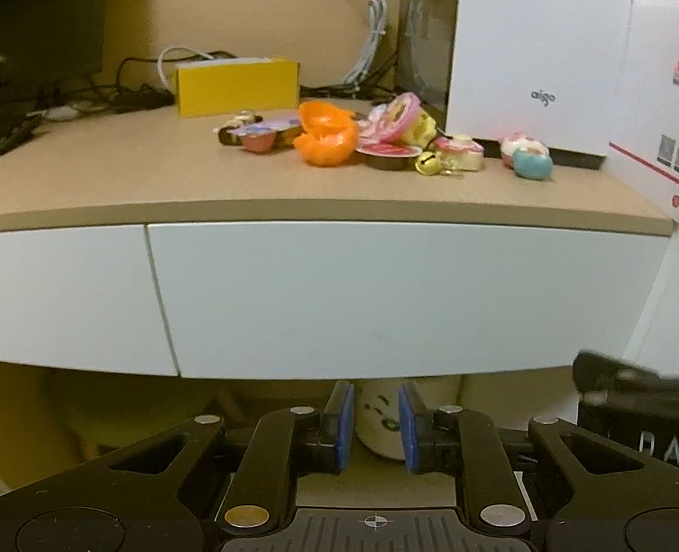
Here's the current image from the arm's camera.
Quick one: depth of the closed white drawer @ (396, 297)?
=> 34.5 cm
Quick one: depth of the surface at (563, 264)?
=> 33.8 cm
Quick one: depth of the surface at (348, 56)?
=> 75.4 cm
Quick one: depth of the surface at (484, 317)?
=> 35.9 cm
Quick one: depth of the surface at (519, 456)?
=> 8.1 cm
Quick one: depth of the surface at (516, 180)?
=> 36.6 cm
